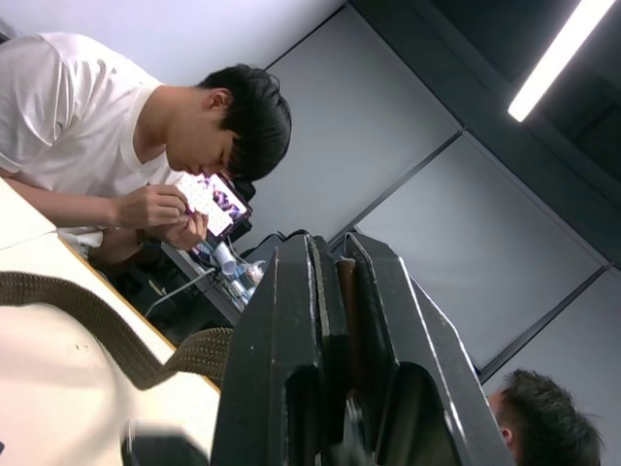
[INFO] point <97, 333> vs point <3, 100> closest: point <97, 333>
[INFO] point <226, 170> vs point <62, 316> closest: point <62, 316>
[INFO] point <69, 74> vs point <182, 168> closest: point <69, 74>
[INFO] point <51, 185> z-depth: 0.753 m
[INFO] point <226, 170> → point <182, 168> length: 0.107 m
